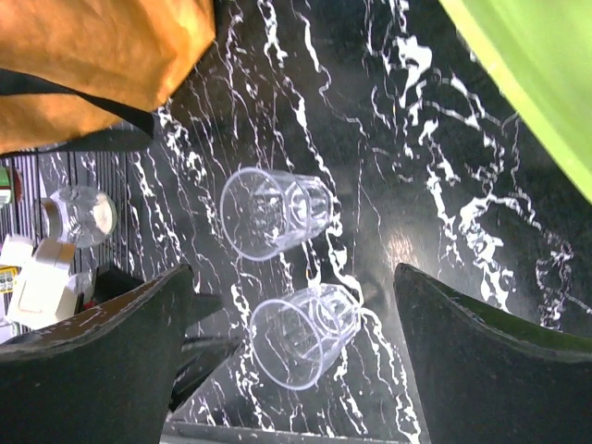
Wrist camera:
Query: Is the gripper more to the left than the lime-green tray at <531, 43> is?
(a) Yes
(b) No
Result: a
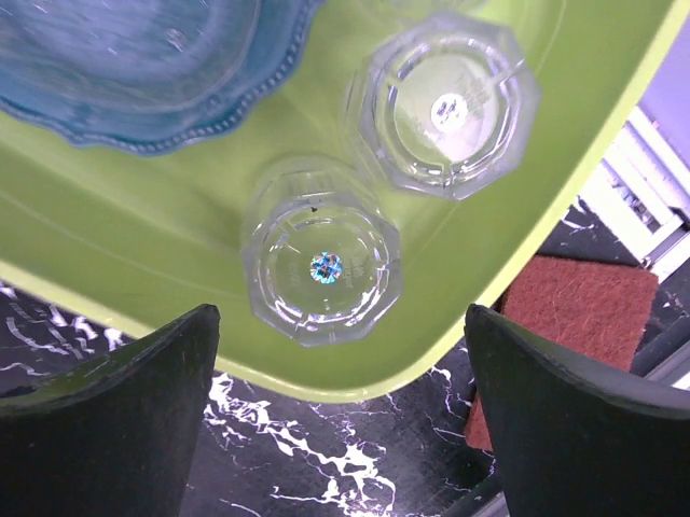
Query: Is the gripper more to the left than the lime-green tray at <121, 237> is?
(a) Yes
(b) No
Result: b
